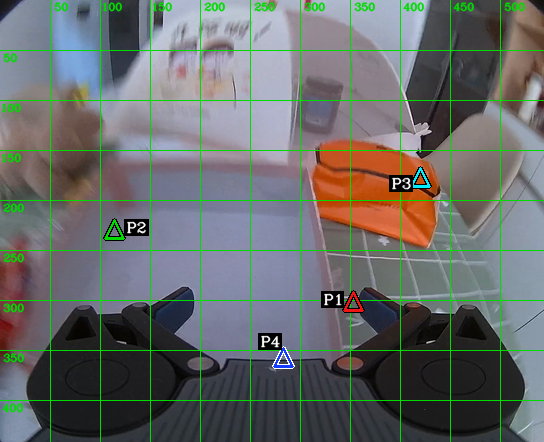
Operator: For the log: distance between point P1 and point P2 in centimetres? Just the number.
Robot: 25.8
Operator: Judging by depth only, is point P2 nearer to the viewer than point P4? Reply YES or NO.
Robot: NO
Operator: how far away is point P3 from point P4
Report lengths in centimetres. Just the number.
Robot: 22.2
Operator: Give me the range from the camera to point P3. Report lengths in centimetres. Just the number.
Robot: 23.5
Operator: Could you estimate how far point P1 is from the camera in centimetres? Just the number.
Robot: 22.1
